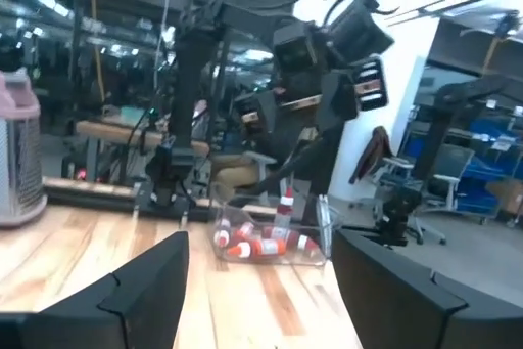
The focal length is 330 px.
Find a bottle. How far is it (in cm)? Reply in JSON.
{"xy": [258, 247], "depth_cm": 62.6}
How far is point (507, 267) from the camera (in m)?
3.521
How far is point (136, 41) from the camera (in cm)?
418.7
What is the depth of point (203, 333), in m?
0.413
